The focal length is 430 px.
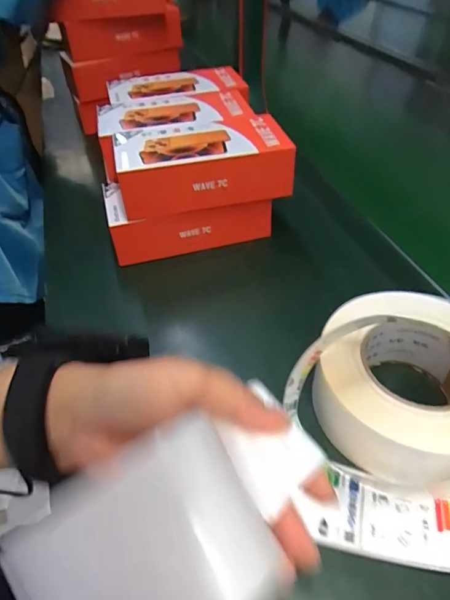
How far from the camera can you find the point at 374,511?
0.293m

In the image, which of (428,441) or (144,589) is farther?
(428,441)

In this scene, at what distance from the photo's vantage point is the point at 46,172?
2.445 feet

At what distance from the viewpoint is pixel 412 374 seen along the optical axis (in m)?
0.378

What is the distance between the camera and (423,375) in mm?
374

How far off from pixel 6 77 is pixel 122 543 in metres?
0.879

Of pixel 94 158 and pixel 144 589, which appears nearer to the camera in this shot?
pixel 144 589

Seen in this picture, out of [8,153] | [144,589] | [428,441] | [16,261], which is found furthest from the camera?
[16,261]

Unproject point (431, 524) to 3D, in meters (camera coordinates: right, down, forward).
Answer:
(0.137, 0.148, 0.285)

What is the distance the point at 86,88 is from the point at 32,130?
0.144 m

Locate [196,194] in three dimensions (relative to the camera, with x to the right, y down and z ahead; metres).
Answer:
(-0.030, -0.109, 0.445)

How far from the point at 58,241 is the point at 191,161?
0.540m

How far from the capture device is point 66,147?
79.3cm

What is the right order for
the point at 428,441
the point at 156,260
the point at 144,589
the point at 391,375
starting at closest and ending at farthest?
the point at 144,589
the point at 428,441
the point at 391,375
the point at 156,260

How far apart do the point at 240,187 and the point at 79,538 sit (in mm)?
380

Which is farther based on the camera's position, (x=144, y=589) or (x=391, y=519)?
(x=391, y=519)

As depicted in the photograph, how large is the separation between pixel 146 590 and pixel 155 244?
39.0 centimetres

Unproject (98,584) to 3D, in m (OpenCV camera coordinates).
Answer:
(-0.036, 0.081, 0.123)

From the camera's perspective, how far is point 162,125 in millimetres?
481

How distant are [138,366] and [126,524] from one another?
89 millimetres

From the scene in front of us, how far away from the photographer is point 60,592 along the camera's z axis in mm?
126

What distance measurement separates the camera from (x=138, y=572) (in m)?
0.122

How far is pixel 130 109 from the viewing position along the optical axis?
0.504 m
